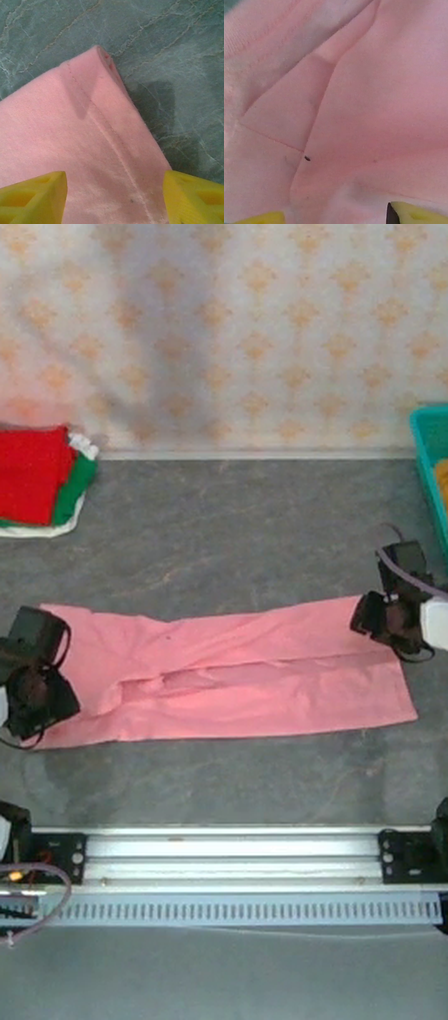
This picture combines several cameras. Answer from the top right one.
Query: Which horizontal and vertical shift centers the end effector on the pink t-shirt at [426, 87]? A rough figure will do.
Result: 41 mm to the right, then 30 mm up
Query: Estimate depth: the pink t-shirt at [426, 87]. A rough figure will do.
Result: 124 mm
